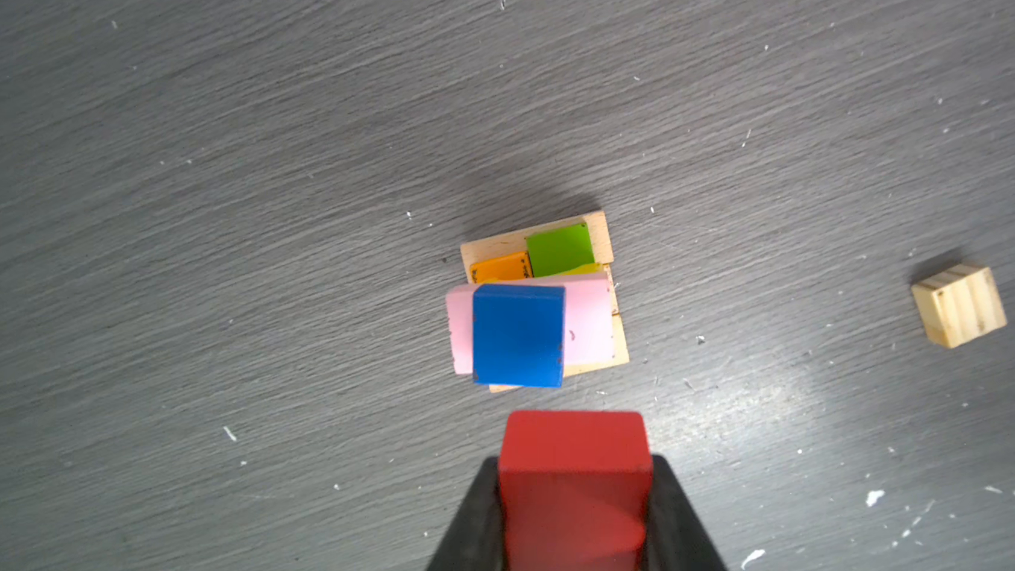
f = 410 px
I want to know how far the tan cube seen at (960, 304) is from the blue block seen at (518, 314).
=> Around 22.0 cm
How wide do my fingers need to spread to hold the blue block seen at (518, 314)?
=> Around 3.1 cm
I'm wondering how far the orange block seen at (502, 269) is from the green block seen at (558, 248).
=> Around 2.8 cm
